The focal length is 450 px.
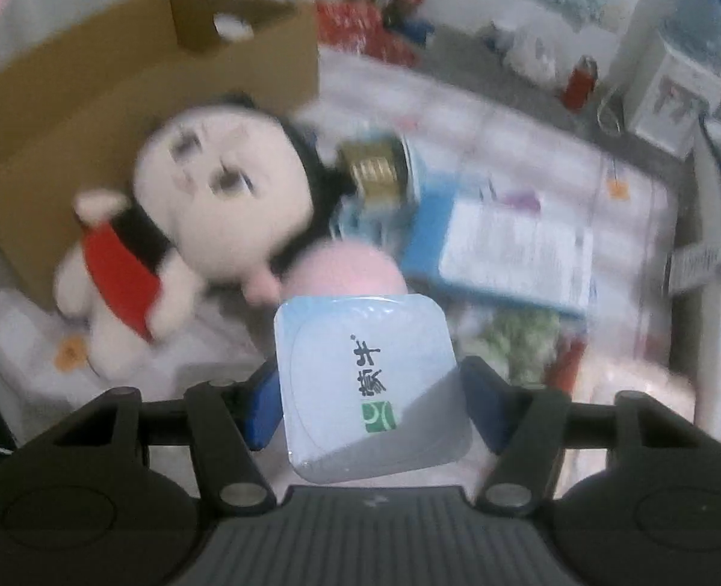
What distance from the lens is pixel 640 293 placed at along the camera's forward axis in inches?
15.65

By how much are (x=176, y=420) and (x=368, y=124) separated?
46.1 centimetres

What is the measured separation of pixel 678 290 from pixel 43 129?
720 mm

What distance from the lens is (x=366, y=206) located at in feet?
1.21

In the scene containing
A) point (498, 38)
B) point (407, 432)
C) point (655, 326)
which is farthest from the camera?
point (498, 38)

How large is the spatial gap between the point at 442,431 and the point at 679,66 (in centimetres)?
147.6

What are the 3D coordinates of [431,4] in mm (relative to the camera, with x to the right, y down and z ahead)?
(262, -1108, 1467)

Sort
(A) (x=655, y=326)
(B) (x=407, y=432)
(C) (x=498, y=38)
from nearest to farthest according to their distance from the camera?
1. (B) (x=407, y=432)
2. (A) (x=655, y=326)
3. (C) (x=498, y=38)

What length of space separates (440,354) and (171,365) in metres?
0.25

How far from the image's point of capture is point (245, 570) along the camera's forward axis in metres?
0.05

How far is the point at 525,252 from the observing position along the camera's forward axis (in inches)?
12.23

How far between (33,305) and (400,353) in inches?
14.36

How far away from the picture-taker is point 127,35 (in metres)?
0.44

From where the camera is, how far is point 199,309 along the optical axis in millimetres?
347

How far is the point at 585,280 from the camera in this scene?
0.30 meters

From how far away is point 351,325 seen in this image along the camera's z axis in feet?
0.44

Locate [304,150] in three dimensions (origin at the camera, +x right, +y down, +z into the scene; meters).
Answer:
(-0.041, -0.103, 0.313)

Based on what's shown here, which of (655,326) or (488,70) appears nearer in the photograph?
(655,326)

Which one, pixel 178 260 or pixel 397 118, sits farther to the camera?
pixel 397 118

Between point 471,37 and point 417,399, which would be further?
point 471,37

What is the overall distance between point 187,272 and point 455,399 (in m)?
0.22

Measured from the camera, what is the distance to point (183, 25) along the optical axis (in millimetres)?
486

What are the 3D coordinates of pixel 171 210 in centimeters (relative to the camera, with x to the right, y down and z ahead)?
(-12.5, -5.3, 27.5)
